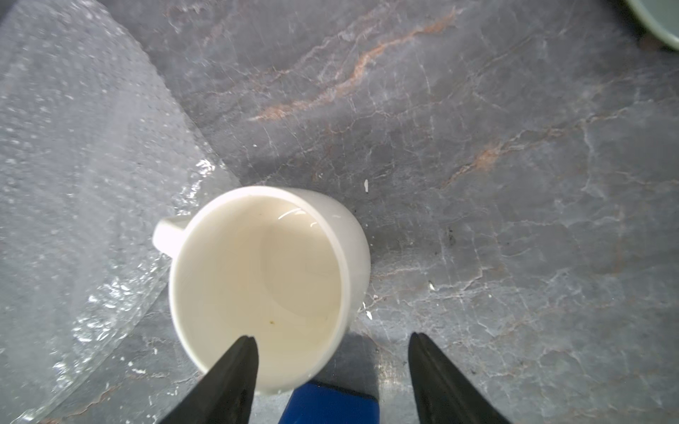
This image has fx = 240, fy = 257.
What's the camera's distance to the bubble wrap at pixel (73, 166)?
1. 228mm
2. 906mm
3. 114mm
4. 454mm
1
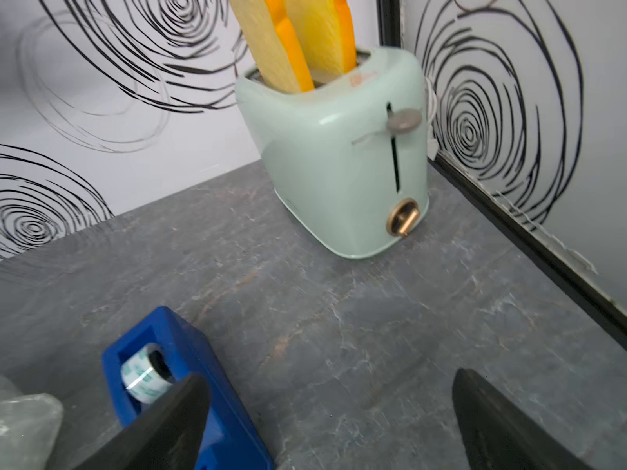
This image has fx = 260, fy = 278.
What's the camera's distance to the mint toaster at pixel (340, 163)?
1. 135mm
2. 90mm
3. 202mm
3
